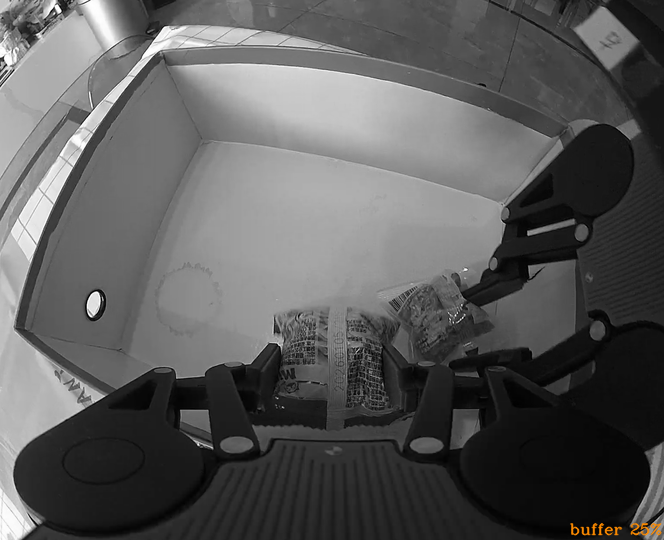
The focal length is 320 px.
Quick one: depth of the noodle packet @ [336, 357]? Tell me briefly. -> Approximately 0.127 m.
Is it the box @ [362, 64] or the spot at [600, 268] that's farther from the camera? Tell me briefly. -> My answer is the box @ [362, 64].
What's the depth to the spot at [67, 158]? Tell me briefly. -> Looks like 0.266 m.
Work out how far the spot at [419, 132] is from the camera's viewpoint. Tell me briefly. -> 0.212 m.
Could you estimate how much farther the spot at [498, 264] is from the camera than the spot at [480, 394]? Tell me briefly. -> Roughly 0.059 m farther from the camera.
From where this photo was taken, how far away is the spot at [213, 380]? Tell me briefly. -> 0.088 m, roughly.
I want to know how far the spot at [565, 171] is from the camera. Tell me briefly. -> Its depth is about 0.101 m.
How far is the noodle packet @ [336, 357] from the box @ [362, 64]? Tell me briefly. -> Around 0.165 m.
